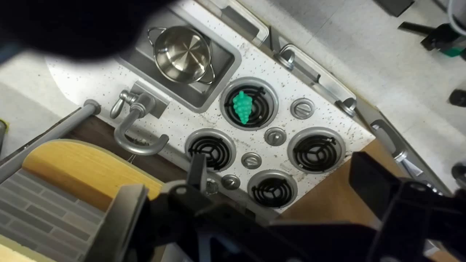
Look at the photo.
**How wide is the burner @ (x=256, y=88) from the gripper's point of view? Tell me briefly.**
Something like 12.7 cm.

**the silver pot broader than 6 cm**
yes

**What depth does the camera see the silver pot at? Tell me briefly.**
It's roughly 60.9 cm from the lens.

